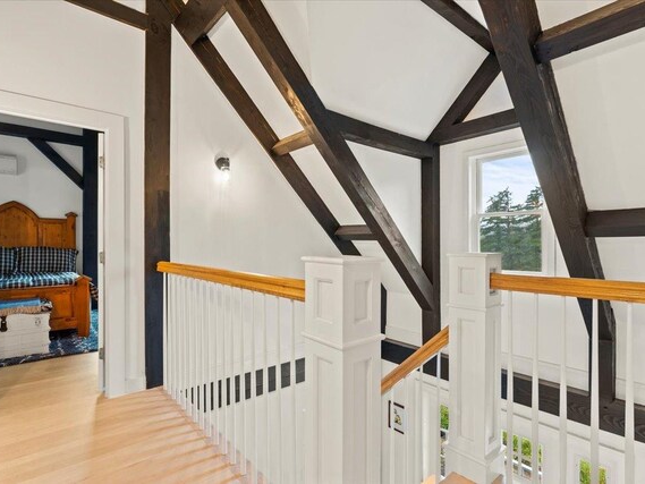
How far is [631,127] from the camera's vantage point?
213 centimetres

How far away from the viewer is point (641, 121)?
6.85 feet

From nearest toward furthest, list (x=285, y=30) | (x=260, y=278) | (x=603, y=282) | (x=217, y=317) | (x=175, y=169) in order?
(x=603, y=282), (x=260, y=278), (x=217, y=317), (x=285, y=30), (x=175, y=169)

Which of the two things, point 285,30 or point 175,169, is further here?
point 175,169

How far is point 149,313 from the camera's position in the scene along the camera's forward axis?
2806 mm

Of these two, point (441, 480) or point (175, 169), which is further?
point (175, 169)

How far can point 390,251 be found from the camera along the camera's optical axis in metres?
3.23

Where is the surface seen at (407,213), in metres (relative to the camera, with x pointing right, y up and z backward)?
(0.82, 0.27, -3.49)

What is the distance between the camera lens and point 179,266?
239 centimetres

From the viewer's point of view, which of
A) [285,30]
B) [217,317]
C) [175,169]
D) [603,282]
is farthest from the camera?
[175,169]

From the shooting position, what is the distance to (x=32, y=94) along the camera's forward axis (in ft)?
7.55

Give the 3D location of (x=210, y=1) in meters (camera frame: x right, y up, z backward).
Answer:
(-0.79, 1.69, -2.48)

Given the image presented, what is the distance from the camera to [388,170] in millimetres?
3231

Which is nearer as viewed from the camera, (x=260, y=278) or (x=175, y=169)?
(x=260, y=278)

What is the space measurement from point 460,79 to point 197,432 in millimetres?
3243

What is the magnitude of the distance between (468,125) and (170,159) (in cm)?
251

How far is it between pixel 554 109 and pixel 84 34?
10.4 ft

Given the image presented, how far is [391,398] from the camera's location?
2.29 metres

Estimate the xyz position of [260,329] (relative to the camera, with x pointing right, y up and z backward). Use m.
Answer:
(-0.60, -0.84, -3.41)

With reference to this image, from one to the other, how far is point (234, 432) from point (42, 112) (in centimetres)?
239

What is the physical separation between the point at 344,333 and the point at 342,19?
6.96ft

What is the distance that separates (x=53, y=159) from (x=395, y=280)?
5.86 meters

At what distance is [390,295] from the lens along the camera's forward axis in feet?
14.0
